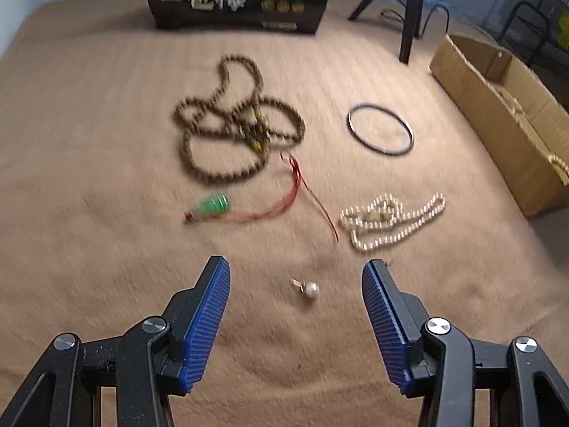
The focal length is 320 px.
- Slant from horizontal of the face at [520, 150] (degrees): 78 deg
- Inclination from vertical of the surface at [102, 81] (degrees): 90 deg
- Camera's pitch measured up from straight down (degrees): 32 deg
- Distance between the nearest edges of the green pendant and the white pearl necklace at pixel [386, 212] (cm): 8 centimetres
